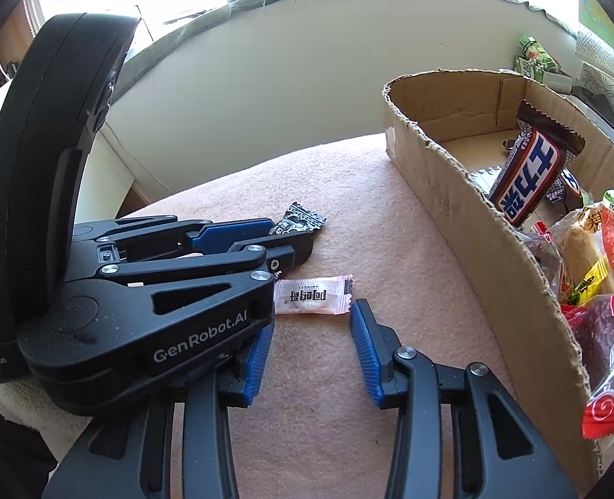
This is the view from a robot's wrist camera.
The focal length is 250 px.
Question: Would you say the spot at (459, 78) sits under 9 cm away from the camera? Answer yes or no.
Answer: no

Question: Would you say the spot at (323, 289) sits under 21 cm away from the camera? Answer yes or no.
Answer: yes

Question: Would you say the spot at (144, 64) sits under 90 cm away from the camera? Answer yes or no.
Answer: yes

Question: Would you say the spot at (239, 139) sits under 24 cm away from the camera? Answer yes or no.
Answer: no

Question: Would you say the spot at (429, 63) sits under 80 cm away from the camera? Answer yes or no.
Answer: yes

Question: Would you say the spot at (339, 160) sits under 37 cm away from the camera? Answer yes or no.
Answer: yes

